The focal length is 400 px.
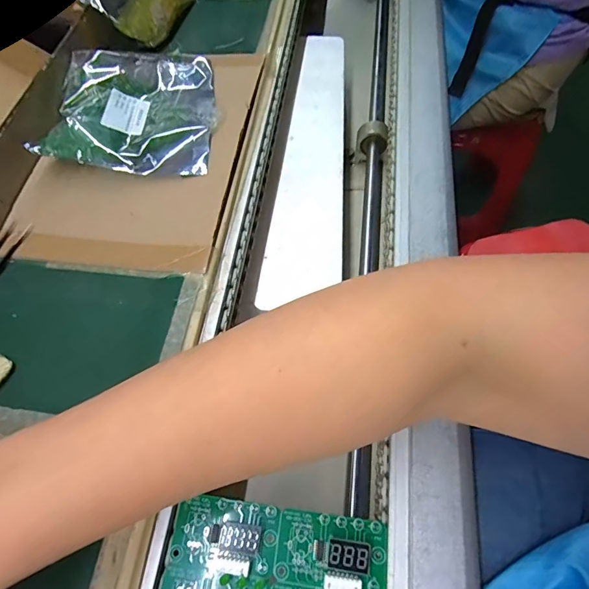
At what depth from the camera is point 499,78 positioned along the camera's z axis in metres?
0.659

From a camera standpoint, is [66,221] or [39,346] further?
[66,221]

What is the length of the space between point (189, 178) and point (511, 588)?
44.8cm

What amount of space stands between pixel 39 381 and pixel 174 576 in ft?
0.508

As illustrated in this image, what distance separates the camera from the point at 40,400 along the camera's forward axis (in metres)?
0.269

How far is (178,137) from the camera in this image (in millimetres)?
368

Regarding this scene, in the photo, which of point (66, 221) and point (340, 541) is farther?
point (66, 221)

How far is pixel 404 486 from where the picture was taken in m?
0.237

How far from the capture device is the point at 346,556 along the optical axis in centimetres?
22.2

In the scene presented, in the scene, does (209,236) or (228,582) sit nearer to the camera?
(228,582)

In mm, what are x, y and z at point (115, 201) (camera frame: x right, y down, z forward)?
(-154, -80, 344)

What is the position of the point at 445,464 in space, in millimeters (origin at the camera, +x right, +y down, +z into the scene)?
(90, 101, 238)

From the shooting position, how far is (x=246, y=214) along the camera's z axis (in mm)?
353

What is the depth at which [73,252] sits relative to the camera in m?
0.327

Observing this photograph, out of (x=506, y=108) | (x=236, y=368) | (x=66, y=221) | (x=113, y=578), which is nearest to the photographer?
(x=236, y=368)

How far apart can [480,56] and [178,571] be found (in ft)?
2.562

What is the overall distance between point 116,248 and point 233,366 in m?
0.216

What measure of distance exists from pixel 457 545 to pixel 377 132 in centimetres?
41.7

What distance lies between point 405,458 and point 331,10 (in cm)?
79.5

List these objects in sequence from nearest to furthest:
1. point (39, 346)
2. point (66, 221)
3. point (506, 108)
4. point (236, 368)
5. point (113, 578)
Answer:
point (236, 368)
point (113, 578)
point (39, 346)
point (66, 221)
point (506, 108)

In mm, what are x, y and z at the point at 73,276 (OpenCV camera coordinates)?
(-175, -15, 317)

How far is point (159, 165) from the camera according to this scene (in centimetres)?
35.9

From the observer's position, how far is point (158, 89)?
0.404m
